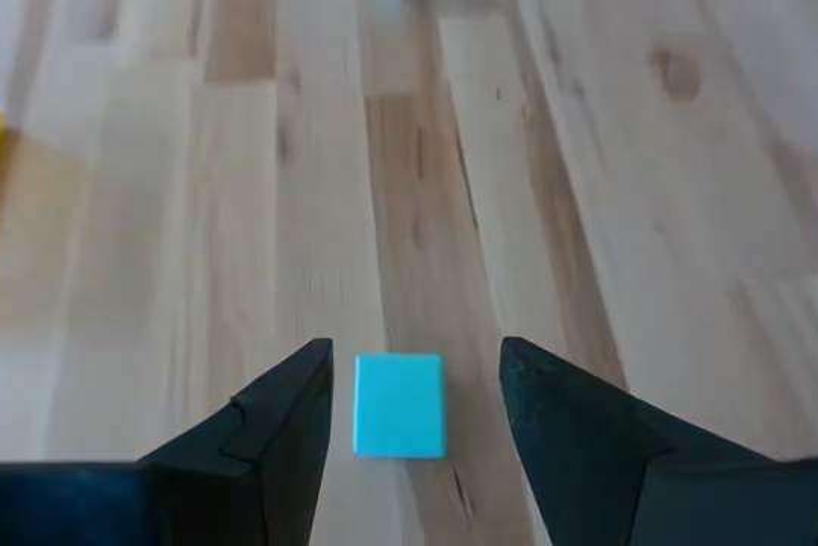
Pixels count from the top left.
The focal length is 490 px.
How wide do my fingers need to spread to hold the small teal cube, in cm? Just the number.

2.9

